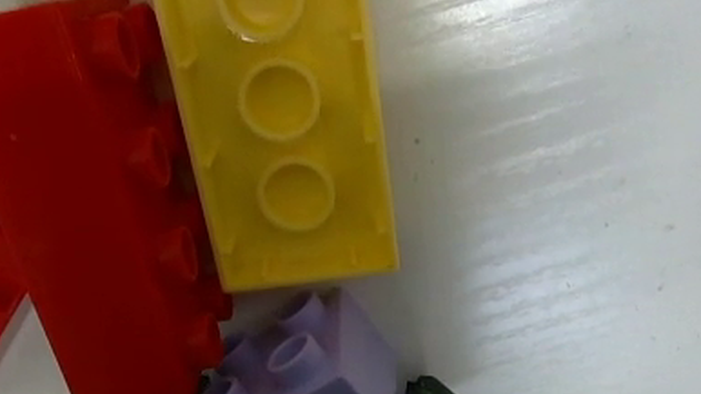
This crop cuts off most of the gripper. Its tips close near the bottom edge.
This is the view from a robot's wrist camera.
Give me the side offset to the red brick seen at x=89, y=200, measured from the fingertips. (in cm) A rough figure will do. left: 3
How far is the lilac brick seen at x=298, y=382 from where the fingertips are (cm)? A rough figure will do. 3
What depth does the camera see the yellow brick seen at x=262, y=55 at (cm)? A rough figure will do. 11
